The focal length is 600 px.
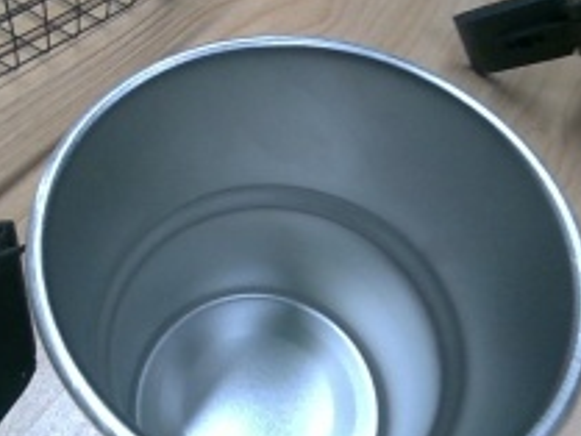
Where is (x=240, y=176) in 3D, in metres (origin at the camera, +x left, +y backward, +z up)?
(0.010, -0.123, 0.008)

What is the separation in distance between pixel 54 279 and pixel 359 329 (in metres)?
0.089

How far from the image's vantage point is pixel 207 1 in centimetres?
24.0

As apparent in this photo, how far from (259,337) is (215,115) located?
6.0 centimetres

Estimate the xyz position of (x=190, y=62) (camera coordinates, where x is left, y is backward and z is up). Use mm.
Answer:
(17, -100, 26)

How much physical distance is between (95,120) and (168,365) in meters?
0.070

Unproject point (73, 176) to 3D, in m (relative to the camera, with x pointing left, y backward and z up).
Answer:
(0.032, -0.088, 0.006)

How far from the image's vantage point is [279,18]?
241mm

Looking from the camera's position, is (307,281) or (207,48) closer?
(207,48)

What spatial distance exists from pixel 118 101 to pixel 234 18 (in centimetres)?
15.5

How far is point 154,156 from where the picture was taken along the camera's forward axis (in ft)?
0.350

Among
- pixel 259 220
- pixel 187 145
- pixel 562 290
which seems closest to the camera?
pixel 562 290

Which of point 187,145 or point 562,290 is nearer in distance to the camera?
point 562,290

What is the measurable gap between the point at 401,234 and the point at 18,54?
0.507 ft

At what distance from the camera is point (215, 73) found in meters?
0.105

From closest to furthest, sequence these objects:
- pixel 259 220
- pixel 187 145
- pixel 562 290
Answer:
pixel 562 290, pixel 187 145, pixel 259 220

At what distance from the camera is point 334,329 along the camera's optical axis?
147 mm

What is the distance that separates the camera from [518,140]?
3.89 inches

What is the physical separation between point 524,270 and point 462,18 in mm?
151

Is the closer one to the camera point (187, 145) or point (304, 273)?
point (187, 145)

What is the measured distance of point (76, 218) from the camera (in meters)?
0.091

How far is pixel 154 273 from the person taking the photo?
12.6 centimetres

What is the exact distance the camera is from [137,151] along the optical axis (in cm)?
10.2
